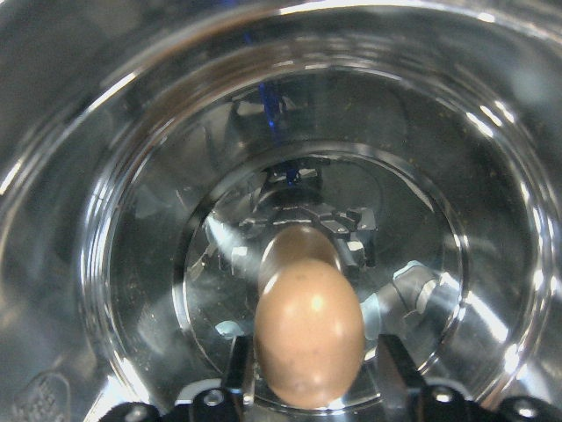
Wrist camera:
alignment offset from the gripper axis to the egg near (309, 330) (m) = left 0.004; up 0.023
